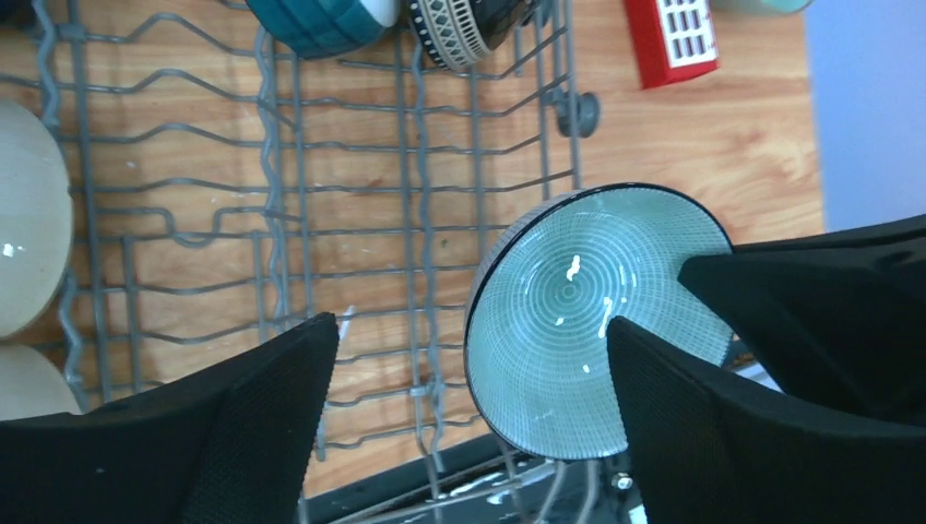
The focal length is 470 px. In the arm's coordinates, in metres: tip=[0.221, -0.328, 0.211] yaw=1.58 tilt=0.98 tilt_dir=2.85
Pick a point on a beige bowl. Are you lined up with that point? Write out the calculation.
Beige bowl: pixel (36, 207)
Spot straight below the gripper: (356, 301)
Offset right in the picture ~ -0.150 m
Offset up in the picture ~ 0.041 m
Picture right, in the arm's axes = (cos(yaw), sin(yaw)) = (cos(1.58), sin(1.58)) = (-0.009, 1.000)
Picture up, in the arm's axes = (-sin(yaw), cos(yaw)) = (-1.000, -0.009)
Move = offset right * picture right + offset up * picture up = -0.150 * (-0.009, 1.000) + 0.041 * (-1.000, -0.009) = (-0.040, -0.150) m
New position = tip + move = (0.221, -0.328) + (-0.040, -0.150) = (0.181, -0.478) m
Length of the move = sqrt((-0.040)**2 + (-0.150)**2) = 0.155 m
Lined up (within 0.02 m)? 0.155 >= 0.02, so no
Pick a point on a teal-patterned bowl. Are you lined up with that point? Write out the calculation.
Teal-patterned bowl: pixel (580, 266)
Spot straight below the gripper: (356, 301)
Offset right in the picture ~ 0.057 m
Offset up in the picture ~ 0.021 m
Picture right, in the arm's axes = (cos(yaw), sin(yaw)) = (cos(1.58), sin(1.58)) = (-0.009, 1.000)
Picture up, in the arm's axes = (-sin(yaw), cos(yaw)) = (-1.000, -0.009)
Move = offset right * picture right + offset up * picture up = 0.057 * (-0.009, 1.000) + 0.021 * (-1.000, -0.009) = (-0.022, 0.057) m
New position = tip + move = (0.221, -0.328) + (-0.022, 0.057) = (0.199, -0.271) m
Length of the move = sqrt((-0.022)**2 + 0.057**2) = 0.061 m
Lined up (within 0.02 m)? 0.061 >= 0.02, so no
